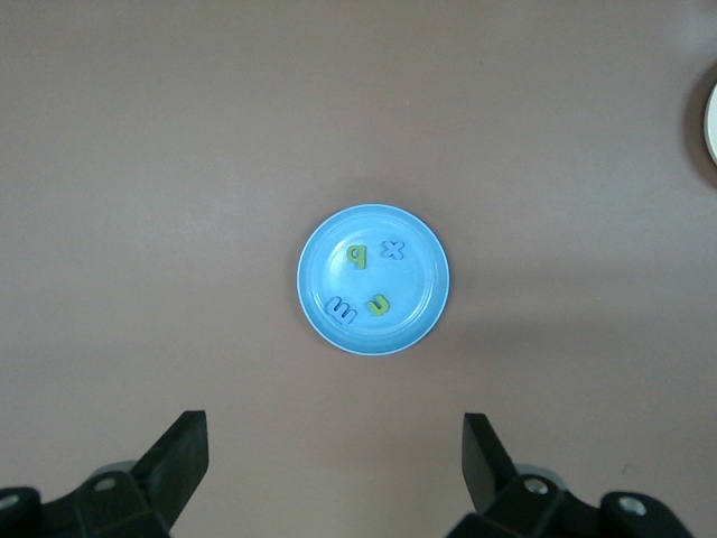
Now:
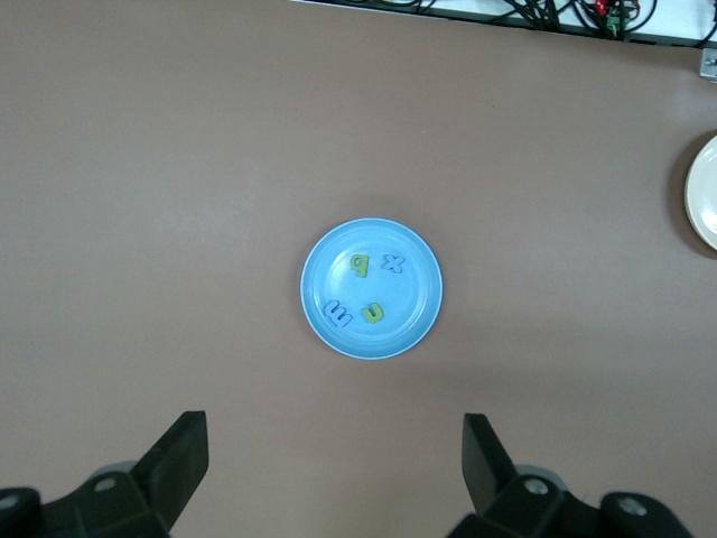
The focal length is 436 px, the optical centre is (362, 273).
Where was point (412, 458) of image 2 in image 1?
[439, 450]
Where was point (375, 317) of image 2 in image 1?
[381, 309]
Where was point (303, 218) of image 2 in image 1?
[290, 213]
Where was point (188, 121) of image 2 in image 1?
[153, 127]
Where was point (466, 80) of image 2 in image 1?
[447, 37]
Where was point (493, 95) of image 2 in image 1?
[478, 50]
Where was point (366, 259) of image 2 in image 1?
[364, 249]
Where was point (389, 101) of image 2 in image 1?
[365, 73]
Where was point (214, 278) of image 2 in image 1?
[206, 290]
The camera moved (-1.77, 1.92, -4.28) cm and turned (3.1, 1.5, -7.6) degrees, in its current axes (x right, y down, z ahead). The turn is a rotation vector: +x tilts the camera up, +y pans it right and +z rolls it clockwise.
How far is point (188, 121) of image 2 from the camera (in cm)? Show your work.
Same point in image 1: (153, 127)
Lens distortion: small
Corrected for the turn = (153, 127) rotated by (-3.1, -1.5, 7.6) degrees = (162, 124)
Parallax in x = 162 - 188 = -26 px
Pixels from centre = 162 - 362 = -200 px
Depth = (focal length · move right - pixels from centre · move ahead) / parallax = (436 · (-1.77) - (-200) · (-4.28)) / (-26) = (-771.72 - 856) / (-26) = -1627.72 / (-26) = 62.6 cm
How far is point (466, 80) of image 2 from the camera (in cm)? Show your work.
Same point in image 1: (447, 37)
Lens distortion: small
Corrected for the turn = (447, 37) rotated by (-3.1, -1.5, 7.6) degrees = (461, 80)
Parallax in x = 461 - 466 = -5 px, too small to triangulate
Depth by eye ≈ 63.6 cm
